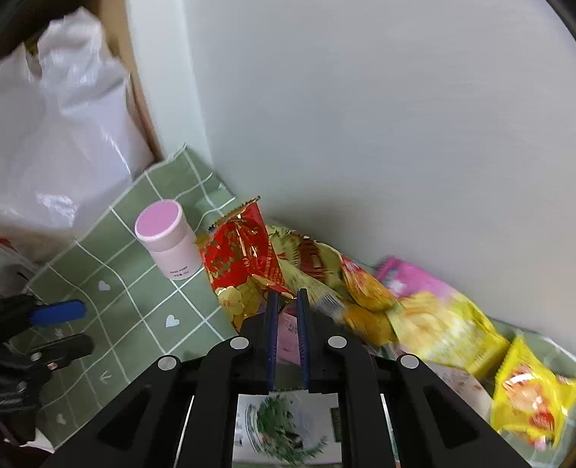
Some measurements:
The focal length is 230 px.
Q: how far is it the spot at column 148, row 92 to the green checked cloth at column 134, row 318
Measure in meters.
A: About 0.243 meters, straight-line.
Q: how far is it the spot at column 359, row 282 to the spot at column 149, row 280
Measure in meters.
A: About 0.208 meters, straight-line.
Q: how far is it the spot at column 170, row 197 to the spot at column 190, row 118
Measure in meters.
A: About 0.102 meters, straight-line.
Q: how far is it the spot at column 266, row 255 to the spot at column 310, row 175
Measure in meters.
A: About 0.089 meters, straight-line.
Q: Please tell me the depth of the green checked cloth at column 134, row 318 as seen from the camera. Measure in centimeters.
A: Maybe 18.7 centimeters.
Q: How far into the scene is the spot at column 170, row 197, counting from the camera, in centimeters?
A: It's roughly 24.9 centimeters from the lens.
